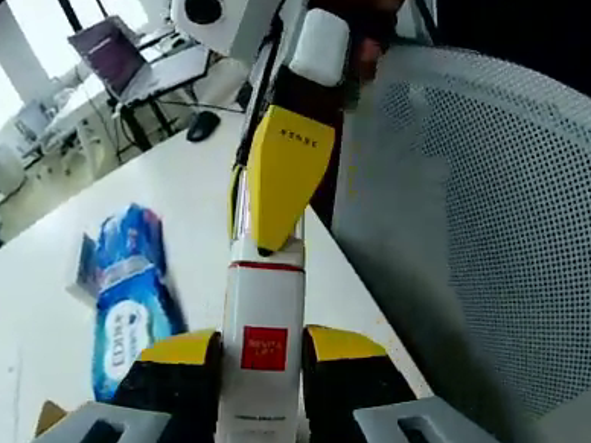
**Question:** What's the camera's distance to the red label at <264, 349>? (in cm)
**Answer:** 10.3 centimeters

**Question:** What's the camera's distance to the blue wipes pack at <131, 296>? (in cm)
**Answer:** 36.4 centimeters

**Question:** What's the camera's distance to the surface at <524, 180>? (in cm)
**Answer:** 17.2 centimeters

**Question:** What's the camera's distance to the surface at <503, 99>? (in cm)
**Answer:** 16.8 centimeters

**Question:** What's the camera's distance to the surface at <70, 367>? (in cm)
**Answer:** 34.7 centimeters

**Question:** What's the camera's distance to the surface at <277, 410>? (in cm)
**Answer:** 9.6 centimeters

